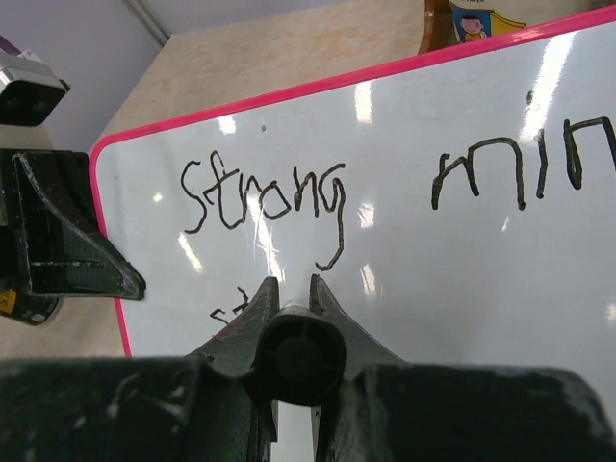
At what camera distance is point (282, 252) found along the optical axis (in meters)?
0.21

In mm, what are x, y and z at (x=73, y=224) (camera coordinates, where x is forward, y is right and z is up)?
(253, -159, 6)

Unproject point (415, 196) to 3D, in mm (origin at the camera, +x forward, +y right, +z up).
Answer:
(177, 50, 17)

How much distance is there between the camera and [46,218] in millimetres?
261

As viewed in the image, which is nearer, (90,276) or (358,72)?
(358,72)

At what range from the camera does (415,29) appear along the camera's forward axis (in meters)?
0.51

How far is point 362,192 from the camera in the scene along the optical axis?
7.38 inches

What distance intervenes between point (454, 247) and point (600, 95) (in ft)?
0.26

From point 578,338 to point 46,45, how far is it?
882 mm

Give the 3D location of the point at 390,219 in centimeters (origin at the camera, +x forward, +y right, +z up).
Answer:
(18.4, 4.0, 0.7)

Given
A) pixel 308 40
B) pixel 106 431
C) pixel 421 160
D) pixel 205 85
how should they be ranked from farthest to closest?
pixel 205 85, pixel 308 40, pixel 421 160, pixel 106 431

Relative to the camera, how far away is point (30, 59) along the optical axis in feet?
0.86

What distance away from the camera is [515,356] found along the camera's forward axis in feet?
0.58

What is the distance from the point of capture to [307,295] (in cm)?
21.1

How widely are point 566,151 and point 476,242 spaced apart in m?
0.05

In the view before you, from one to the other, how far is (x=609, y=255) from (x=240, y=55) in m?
0.66

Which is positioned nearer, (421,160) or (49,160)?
(421,160)

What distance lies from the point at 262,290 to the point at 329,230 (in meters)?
0.07

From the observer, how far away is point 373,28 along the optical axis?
1.793 ft

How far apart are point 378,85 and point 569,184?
0.09 meters

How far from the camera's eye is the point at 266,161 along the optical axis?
8.14 inches

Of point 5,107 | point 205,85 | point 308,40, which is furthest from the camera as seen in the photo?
point 205,85
